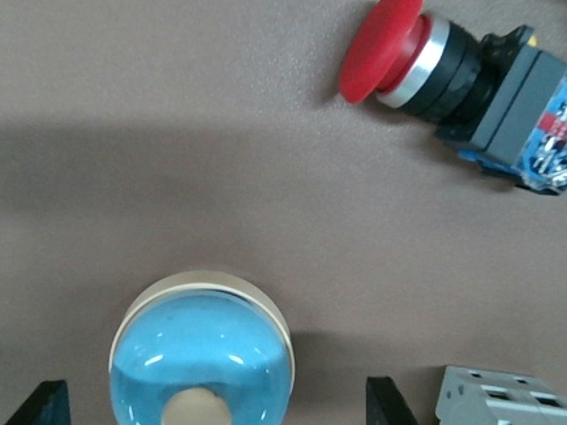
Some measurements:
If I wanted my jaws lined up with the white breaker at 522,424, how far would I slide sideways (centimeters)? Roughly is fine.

right: 9 centimeters

